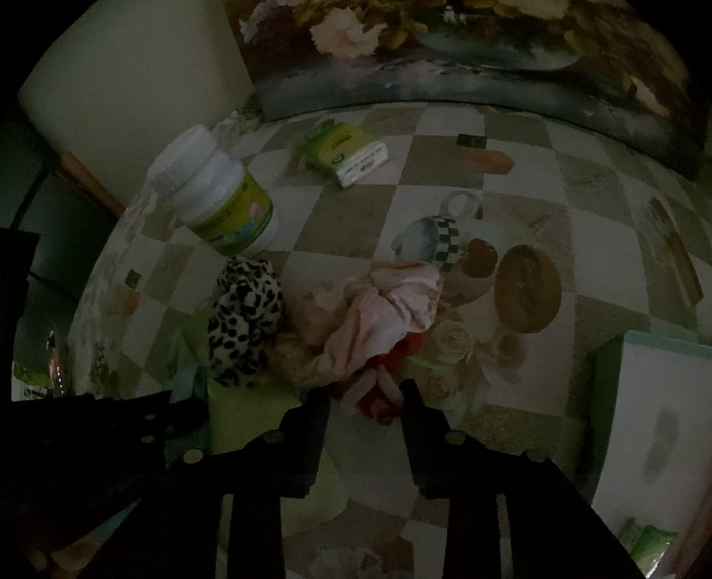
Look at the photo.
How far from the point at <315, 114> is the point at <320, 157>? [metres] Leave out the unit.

0.15

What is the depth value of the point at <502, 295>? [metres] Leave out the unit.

0.13

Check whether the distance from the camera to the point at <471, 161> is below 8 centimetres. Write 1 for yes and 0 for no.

0

